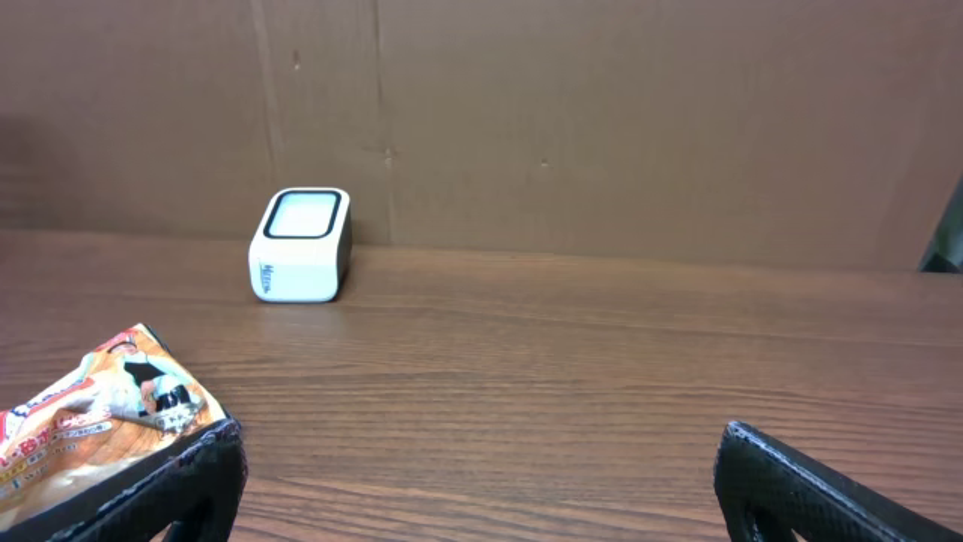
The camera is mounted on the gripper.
The snack packet lies to the gripper's left.
Counting only the direction the gripper points, the snack packet is ahead of the jaw tips by 16.4 cm.
